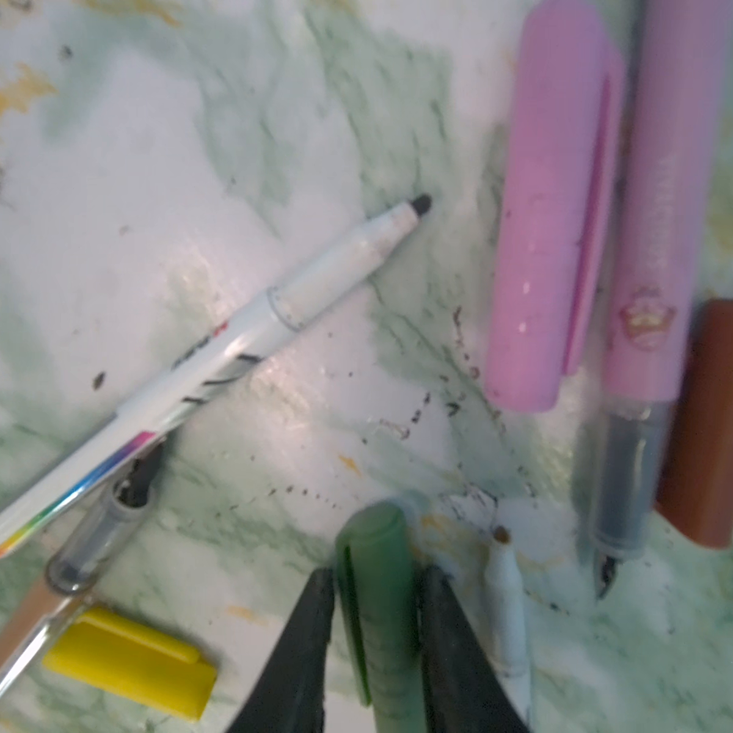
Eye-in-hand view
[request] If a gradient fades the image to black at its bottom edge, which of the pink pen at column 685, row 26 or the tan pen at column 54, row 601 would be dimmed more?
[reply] the tan pen
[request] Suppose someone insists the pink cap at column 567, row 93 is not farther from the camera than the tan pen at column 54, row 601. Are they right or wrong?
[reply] right
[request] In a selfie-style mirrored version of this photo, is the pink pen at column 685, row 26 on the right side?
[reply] no
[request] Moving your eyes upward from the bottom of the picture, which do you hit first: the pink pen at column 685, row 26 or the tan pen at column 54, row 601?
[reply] the tan pen
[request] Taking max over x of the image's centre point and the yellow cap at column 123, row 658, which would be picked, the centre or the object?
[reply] the centre
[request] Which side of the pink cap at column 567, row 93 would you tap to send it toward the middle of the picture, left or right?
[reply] right
